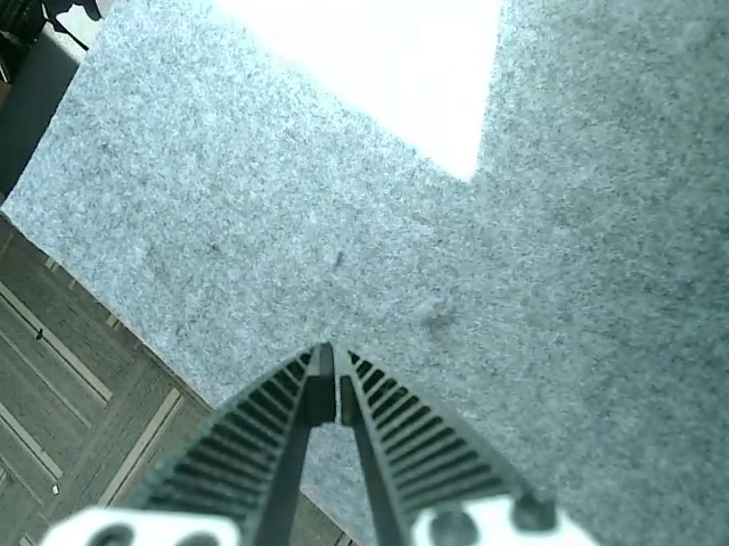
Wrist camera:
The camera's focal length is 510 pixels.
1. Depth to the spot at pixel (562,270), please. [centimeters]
25.3
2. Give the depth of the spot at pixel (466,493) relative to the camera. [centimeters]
8.1
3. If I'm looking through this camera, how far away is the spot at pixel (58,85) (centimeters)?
76.5
